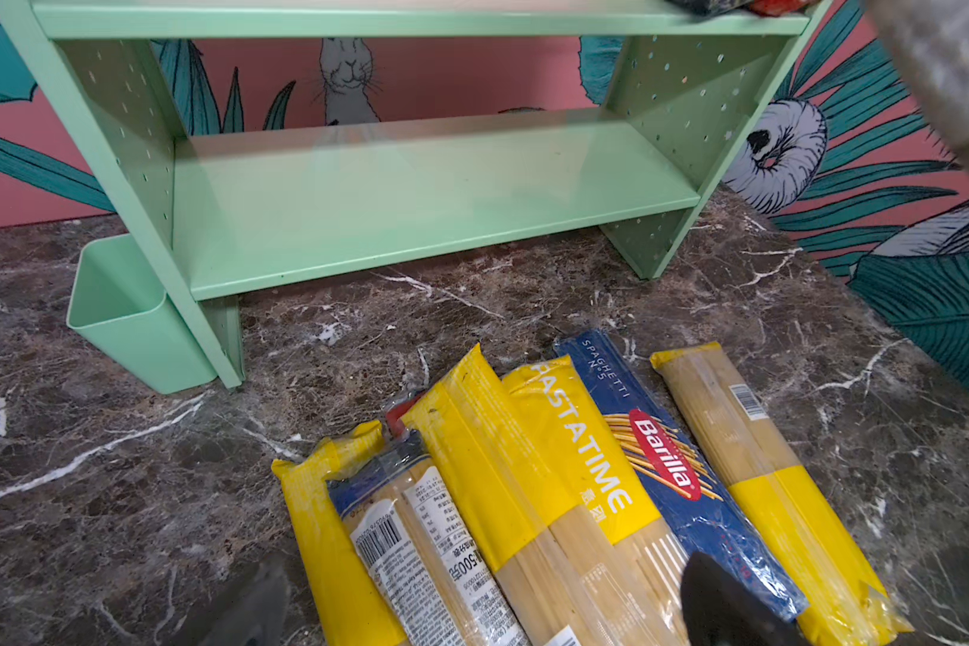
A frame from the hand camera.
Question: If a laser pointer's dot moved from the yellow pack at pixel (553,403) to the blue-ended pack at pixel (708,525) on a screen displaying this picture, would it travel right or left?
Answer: right

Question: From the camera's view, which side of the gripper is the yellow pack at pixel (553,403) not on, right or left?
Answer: left

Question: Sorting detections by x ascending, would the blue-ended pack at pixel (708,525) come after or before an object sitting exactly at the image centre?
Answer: after

